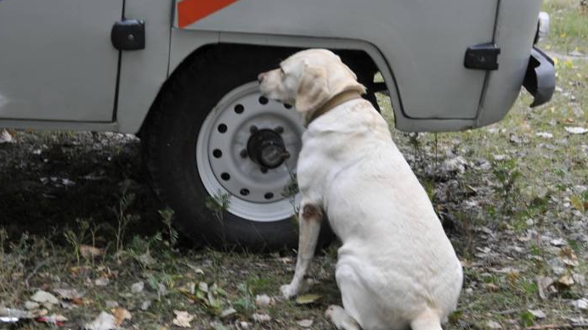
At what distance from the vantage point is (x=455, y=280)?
11.7 ft

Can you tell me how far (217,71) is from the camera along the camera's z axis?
4.19 m

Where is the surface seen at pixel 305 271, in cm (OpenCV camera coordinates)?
(5, 45, 392)

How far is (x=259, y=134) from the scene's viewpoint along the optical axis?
4.34 meters

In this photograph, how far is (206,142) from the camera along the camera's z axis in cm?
428

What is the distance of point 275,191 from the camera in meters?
4.40

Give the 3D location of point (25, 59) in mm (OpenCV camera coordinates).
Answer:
(-1133, -445, 3855)

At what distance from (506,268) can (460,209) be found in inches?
35.0

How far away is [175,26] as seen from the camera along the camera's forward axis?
394 cm

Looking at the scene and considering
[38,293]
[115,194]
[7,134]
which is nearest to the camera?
[38,293]

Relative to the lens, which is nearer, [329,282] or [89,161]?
[329,282]

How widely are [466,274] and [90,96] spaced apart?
1.92 metres

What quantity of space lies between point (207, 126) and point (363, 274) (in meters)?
1.17

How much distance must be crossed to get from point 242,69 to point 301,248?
89cm

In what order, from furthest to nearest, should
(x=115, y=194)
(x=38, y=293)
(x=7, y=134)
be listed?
(x=7, y=134), (x=115, y=194), (x=38, y=293)

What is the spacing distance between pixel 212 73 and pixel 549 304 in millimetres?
1819

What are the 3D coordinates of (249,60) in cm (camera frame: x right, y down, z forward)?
(-20, -48, 421)

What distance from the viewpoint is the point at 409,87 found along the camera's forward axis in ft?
13.9

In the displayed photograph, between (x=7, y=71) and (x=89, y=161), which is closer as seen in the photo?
(x=7, y=71)

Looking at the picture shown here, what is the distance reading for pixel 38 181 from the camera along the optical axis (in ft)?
17.6

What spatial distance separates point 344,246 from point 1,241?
159 centimetres

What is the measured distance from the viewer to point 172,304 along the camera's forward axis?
3.76m

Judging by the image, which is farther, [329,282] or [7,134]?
[7,134]
